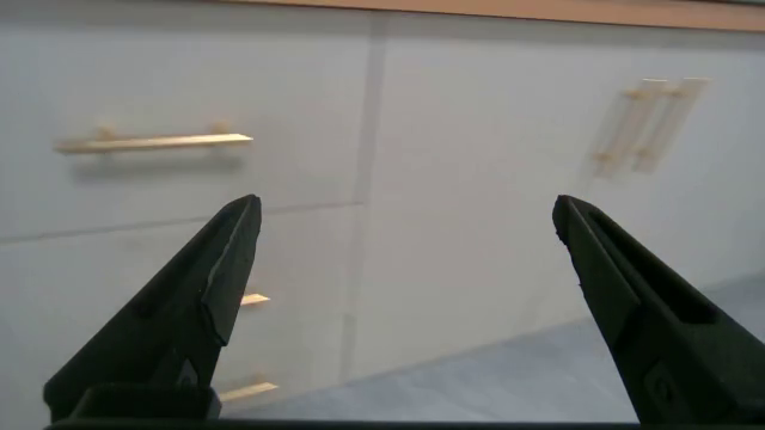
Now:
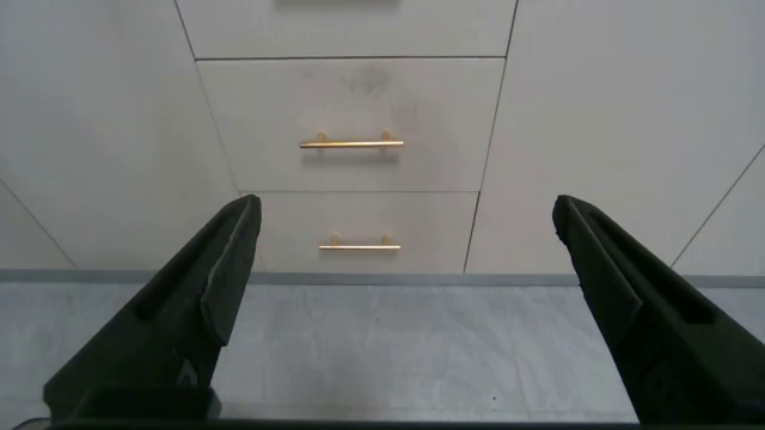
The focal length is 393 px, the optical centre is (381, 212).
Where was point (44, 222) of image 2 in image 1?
out of view
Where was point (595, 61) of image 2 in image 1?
[444, 209]
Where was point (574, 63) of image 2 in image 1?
[426, 214]
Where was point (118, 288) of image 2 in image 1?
out of view
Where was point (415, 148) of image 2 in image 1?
[285, 309]
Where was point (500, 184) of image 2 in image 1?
[375, 318]
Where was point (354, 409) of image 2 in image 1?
out of view
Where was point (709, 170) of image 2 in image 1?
[540, 268]
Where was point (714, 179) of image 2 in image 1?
[545, 273]
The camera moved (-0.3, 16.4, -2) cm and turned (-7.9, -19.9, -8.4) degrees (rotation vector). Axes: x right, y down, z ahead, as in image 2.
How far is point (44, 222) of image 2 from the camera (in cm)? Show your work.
In image 1: out of view, so can't triangulate
Depth by eye ≈ 79.7 cm
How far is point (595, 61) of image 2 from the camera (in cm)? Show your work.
In image 1: (444, 209)
Lens distortion: small
With the camera's turn undone = (444, 209) rotated by (7.9, 19.9, 8.4) degrees = (604, 172)
Disparity in y = 172 − 61 = 111 px
Pixels from centre = 172 − 212 = -40 px
Depth = (focal length × move down − pixels from centre × move ahead) / disparity = (393 × 16.4 − (-40) × (-2)) / 111 = (6445.2 − 80) / 111 = 6365.2 / 111 = 57.3 cm
